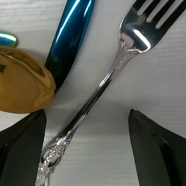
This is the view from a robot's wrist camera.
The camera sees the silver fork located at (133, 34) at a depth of 137 millimeters.
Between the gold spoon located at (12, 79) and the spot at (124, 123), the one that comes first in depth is the gold spoon located at (12, 79).
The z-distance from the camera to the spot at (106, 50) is 140 millimeters.
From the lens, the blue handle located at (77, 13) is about 130 millimeters away.
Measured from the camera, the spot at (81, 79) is 146 millimeters away.
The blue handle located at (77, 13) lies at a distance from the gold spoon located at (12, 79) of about 55 millimeters.
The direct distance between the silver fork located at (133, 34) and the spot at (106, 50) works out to 19 millimeters.
